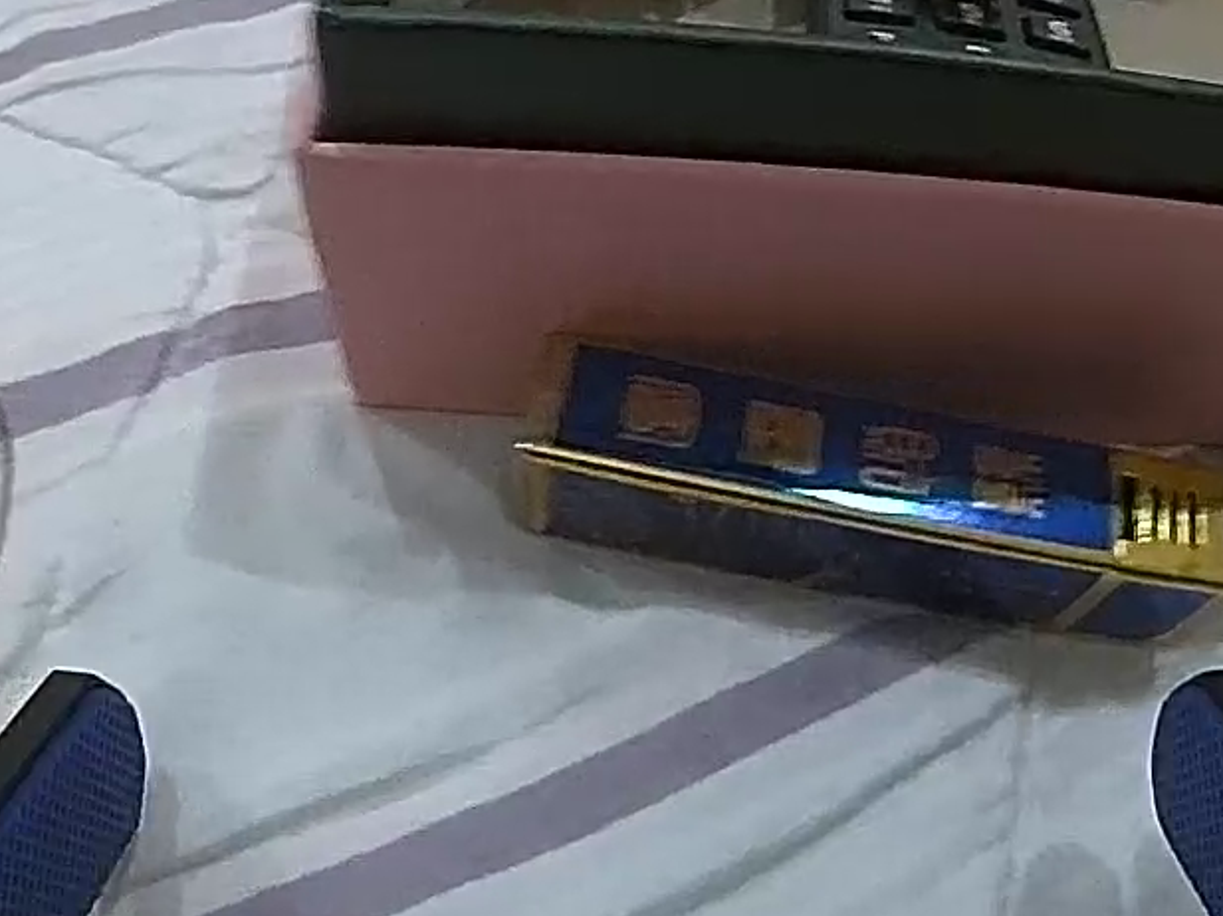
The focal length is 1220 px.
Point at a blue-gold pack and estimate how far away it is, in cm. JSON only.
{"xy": [682, 460], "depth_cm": 12.2}
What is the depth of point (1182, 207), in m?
0.109
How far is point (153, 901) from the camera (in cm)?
10.7
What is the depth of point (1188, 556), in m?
0.121
